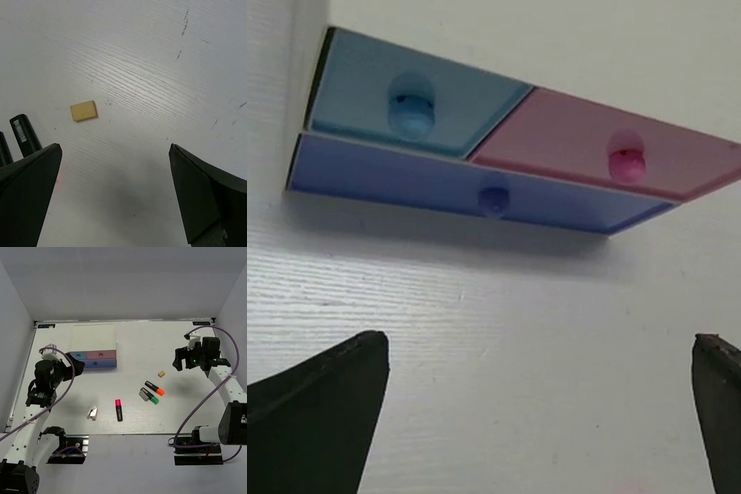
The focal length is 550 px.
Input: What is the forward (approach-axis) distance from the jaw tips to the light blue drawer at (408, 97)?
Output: About 115 millimeters, forward only.
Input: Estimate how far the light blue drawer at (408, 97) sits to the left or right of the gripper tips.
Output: Probably 56 millimeters left.
